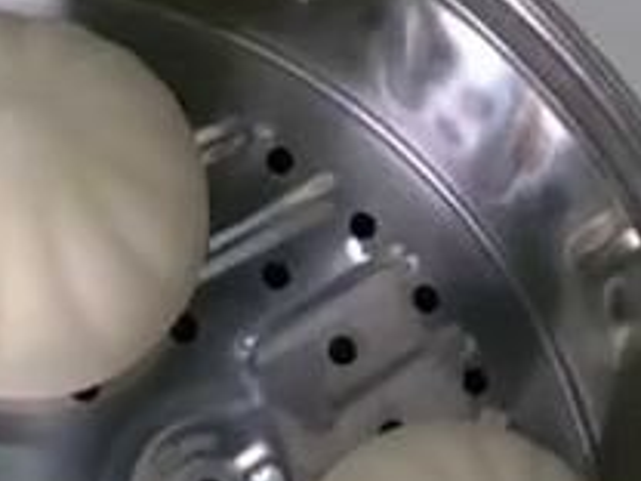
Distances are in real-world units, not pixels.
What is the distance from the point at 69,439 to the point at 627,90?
134 millimetres

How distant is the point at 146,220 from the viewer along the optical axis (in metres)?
0.19

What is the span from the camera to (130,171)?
7.53 inches

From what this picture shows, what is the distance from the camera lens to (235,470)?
222mm

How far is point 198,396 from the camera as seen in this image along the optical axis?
0.738ft

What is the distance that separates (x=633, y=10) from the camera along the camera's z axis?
45.4 cm

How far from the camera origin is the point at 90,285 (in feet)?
0.62

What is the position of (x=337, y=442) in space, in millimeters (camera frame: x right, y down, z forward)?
(4, 46, 228)

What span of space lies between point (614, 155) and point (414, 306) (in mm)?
71

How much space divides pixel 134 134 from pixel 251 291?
0.05 m

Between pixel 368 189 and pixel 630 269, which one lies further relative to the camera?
pixel 368 189

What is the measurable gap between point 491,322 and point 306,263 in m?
0.05

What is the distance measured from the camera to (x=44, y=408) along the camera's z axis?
0.22 meters

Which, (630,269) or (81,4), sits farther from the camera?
(81,4)

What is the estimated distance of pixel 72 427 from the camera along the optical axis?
219 mm

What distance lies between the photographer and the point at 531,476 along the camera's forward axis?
0.754ft

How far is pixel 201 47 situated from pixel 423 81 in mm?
56

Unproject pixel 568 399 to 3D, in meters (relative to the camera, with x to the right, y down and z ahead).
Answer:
(0.060, 0.038, 0.237)

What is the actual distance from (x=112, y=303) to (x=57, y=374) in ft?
0.06

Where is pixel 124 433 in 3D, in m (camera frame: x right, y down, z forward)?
(-0.042, 0.042, 0.220)
